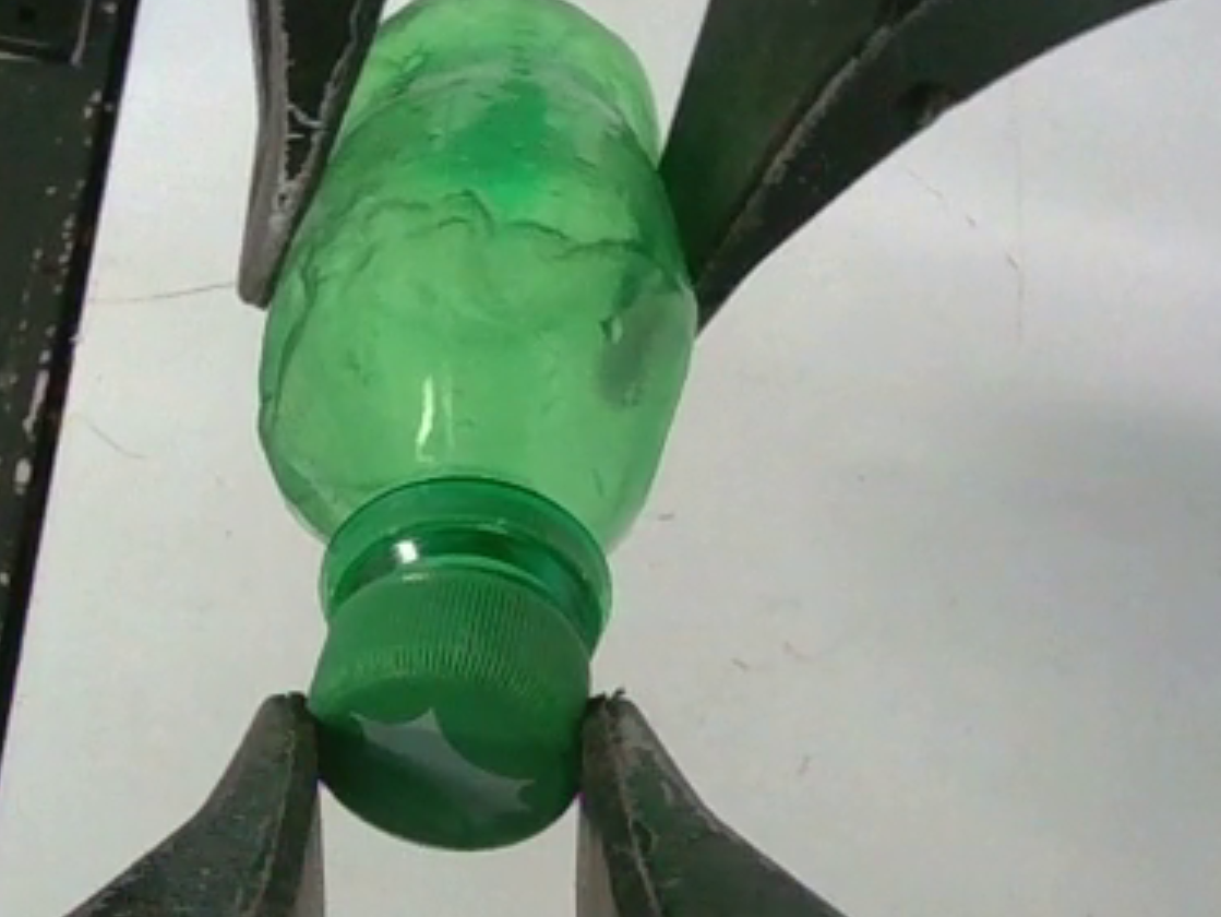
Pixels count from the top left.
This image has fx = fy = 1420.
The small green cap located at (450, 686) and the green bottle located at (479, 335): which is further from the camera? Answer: Looks like the green bottle.
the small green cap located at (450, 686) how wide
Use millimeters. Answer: 26mm wide.
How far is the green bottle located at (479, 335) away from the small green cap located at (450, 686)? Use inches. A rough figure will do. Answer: About 2in, straight-line.
